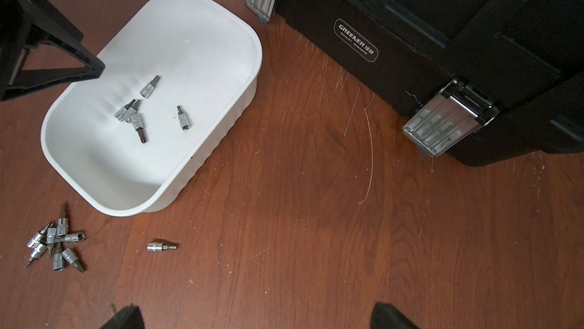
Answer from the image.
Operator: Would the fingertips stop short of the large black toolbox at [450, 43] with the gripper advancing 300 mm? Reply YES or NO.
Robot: NO
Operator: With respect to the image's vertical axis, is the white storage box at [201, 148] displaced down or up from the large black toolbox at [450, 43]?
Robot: Down
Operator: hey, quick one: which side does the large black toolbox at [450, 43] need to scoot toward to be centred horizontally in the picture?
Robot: Left
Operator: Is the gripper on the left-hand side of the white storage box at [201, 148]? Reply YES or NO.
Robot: NO
